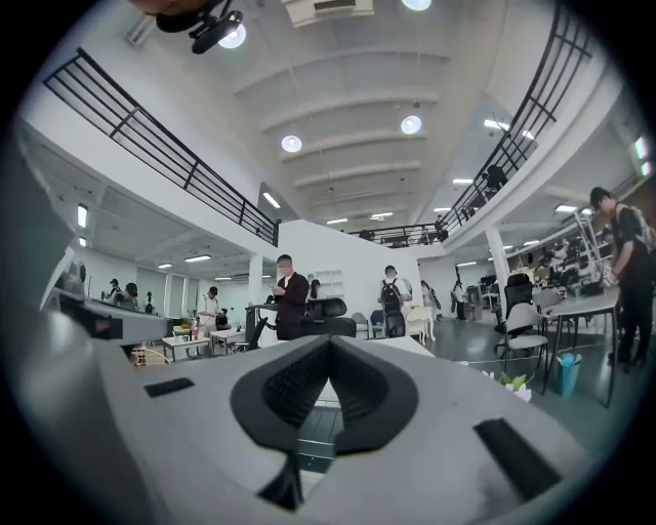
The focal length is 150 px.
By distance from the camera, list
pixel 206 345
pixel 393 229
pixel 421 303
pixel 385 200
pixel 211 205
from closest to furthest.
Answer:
pixel 206 345 → pixel 211 205 → pixel 421 303 → pixel 393 229 → pixel 385 200

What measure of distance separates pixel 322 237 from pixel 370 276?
5.928 ft

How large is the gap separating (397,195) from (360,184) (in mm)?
2183

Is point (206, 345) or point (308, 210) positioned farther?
point (308, 210)

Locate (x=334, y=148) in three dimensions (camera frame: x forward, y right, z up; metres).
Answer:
(5.114, 0.222, 4.139)

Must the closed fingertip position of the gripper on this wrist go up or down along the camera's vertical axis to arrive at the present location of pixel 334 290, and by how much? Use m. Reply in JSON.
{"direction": "down", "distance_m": 0.802}

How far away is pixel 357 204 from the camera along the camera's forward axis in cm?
802.9

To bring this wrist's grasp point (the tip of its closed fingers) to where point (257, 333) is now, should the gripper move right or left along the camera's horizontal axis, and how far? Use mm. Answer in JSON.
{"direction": "left", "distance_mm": 740}

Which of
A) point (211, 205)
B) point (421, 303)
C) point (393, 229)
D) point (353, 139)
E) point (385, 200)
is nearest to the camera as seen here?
point (211, 205)

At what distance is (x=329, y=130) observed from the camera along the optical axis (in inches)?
175.35

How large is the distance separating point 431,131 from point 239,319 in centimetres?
1132.3

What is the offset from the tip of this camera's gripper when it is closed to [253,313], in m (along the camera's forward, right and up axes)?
(2.878, -1.576, -1.110)

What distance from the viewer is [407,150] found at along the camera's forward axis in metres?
5.038

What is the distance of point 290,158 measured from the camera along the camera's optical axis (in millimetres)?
5406

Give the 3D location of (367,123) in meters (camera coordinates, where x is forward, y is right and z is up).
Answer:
(4.196, 1.311, 4.567)

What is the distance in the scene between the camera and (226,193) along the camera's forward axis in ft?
10.180

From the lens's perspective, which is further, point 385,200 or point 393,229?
point 385,200

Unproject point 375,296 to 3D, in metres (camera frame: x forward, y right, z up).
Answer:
(3.901, 1.228, -1.013)

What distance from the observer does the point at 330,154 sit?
5370 mm

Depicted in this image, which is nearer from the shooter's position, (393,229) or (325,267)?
(325,267)

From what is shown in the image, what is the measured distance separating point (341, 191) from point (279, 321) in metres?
6.805

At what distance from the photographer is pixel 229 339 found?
258.7 centimetres

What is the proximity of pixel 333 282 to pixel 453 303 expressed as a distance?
5.554m

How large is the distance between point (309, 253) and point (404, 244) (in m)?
3.958

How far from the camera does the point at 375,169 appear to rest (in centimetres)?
590.6

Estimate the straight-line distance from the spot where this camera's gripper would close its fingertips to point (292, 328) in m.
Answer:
1.829

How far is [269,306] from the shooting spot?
3119 millimetres
